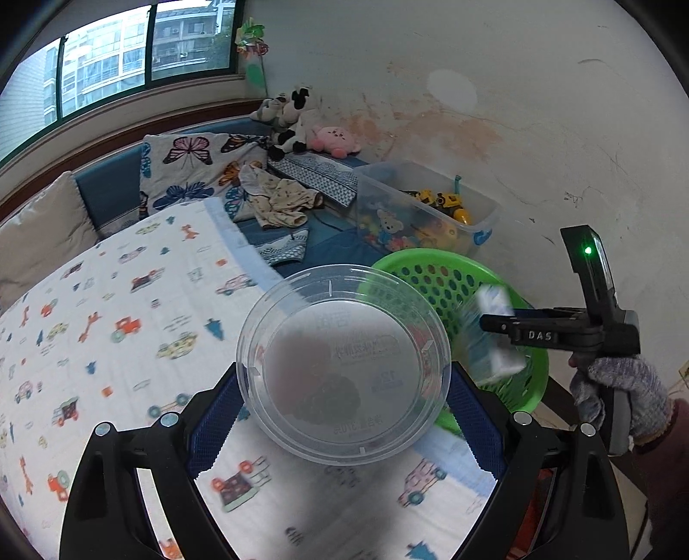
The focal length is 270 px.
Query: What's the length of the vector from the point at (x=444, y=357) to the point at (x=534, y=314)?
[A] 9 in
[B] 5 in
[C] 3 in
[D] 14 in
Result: A
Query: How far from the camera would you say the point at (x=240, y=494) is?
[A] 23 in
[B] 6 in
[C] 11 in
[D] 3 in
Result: B
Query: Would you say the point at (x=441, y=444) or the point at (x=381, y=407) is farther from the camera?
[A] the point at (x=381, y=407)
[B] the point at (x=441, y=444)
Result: B
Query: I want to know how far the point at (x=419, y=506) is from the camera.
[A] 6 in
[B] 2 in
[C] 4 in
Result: A
